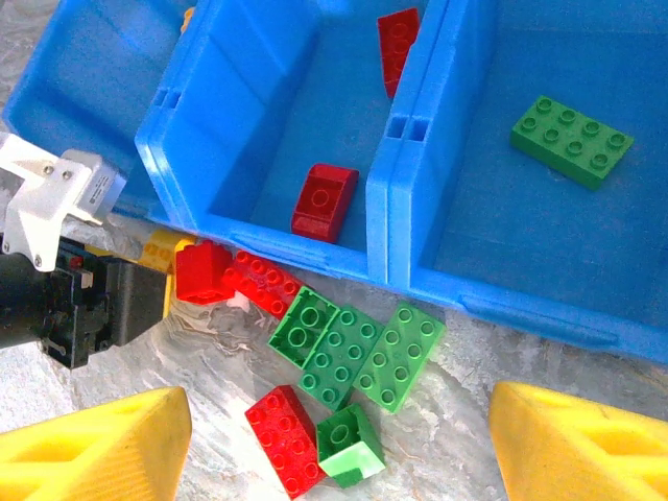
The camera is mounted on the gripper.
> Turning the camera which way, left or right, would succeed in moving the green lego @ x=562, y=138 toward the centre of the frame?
Right.
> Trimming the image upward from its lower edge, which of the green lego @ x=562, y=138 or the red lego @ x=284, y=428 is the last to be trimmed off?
The green lego.
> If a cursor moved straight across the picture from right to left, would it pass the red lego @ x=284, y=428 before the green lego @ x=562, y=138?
No.
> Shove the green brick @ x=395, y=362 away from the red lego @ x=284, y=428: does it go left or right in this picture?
Right.
